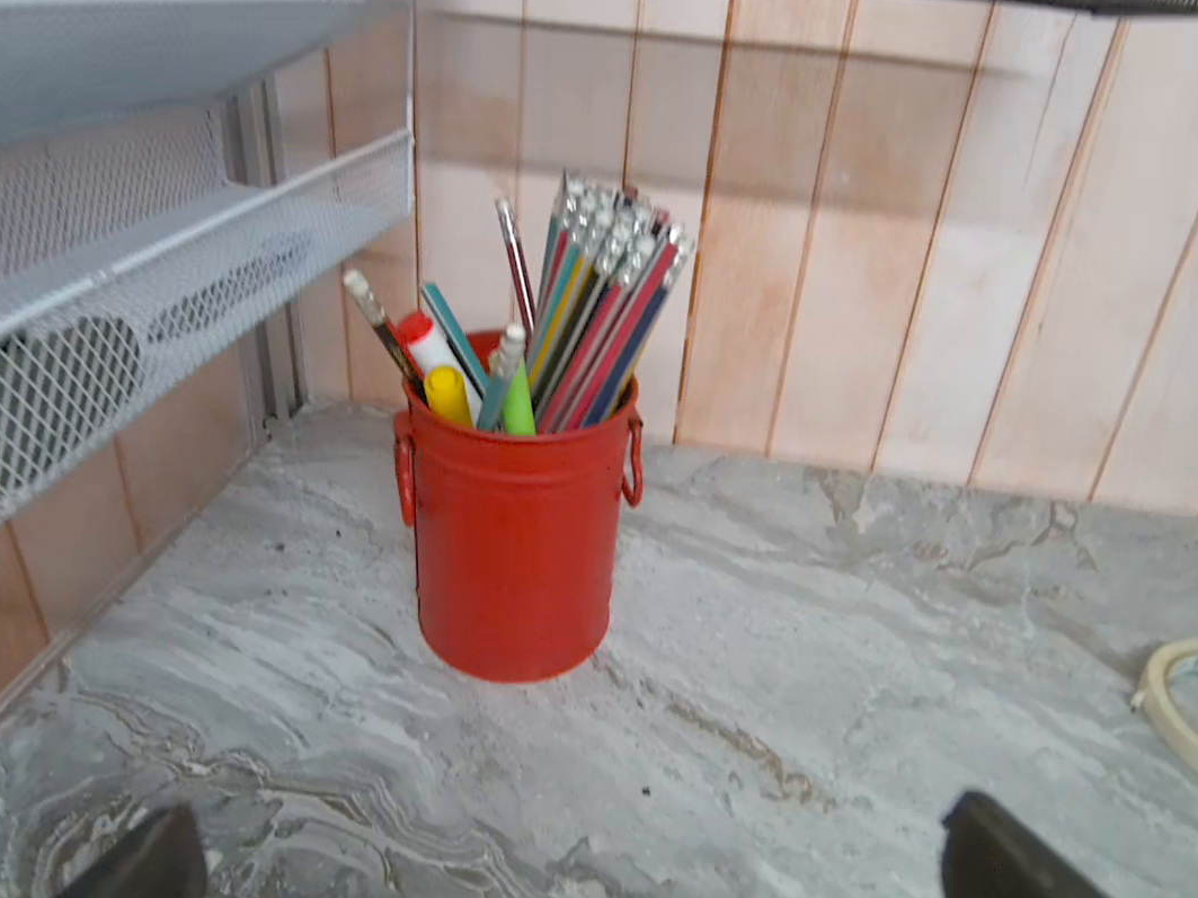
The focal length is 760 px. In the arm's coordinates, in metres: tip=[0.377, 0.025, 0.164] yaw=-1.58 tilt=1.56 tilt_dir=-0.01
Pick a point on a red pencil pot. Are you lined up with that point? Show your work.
Red pencil pot: pixel (514, 530)
Where the gripper would land, going straight down: below the image
Gap right in the image ≈ -0.017 m
Gap up in the image ≈ 0.172 m
Image right, in the arm's axes = (cos(yaw), sin(yaw)) = (cos(-1.58), sin(-1.58)) = (-0.009, -1.000)
Image up, in the arm's axes = (-sin(yaw), cos(yaw)) = (1.000, -0.009)
Move = gap right · image right + gap up · image up = -0.017 · (-0.009, -1.000) + 0.172 · (1.000, -0.009) = (0.172, 0.015) m
Target = tip + move = (0.377, 0.025) + (0.172, 0.015) = (0.549, 0.040) m
Length of the move = √(0.172² + 0.015²) = 0.173 m
Lined up (within 0.02 m)? 0.173 ≥ 0.02, so no
